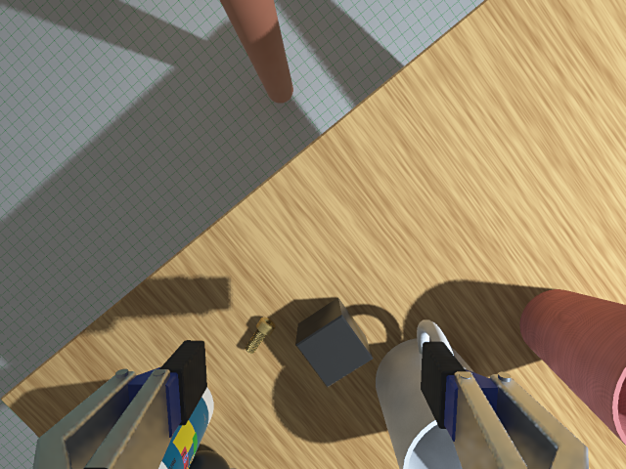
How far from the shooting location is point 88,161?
1190 mm

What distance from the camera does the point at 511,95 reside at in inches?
11.05

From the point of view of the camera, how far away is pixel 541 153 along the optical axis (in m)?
0.29

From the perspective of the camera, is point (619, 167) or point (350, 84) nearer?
point (619, 167)

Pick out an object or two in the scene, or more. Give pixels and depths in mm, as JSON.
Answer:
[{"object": "cup", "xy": [582, 349], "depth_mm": 227}, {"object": "bolt", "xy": [258, 335], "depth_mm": 299}, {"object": "mug", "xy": [413, 406], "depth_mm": 234}, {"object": "block", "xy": [333, 342], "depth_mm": 265}]

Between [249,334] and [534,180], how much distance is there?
11.21 inches

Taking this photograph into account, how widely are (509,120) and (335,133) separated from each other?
14.6cm

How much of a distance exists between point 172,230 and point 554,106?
1.18 meters

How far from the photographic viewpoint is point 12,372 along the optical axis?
51.27 inches

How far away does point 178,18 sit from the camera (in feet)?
3.69

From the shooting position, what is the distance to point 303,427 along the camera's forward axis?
1.061ft

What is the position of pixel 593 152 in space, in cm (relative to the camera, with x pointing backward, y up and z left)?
(-28.6, 6.9, -23.7)

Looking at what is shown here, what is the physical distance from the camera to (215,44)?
1.13 meters

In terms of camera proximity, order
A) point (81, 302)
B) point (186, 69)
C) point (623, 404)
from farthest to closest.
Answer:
point (81, 302)
point (186, 69)
point (623, 404)

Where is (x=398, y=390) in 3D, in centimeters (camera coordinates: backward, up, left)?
(-26.0, -12.0, -6.6)

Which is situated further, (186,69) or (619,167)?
(186,69)

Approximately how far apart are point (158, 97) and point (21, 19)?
0.51 meters

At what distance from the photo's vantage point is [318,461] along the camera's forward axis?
328 millimetres
